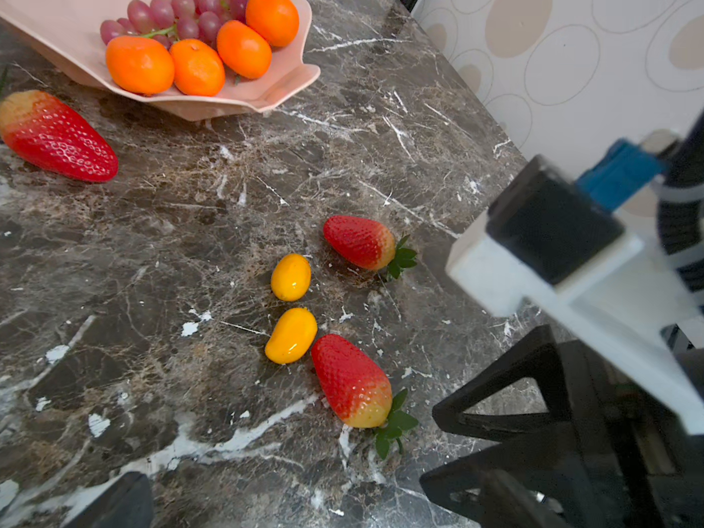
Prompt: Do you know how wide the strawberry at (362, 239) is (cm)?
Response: Approximately 3.6 centimetres.

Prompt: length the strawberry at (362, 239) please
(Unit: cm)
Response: That's around 7.9 centimetres.

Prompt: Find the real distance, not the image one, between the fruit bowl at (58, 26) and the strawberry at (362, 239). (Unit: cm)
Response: Around 26.0 centimetres.

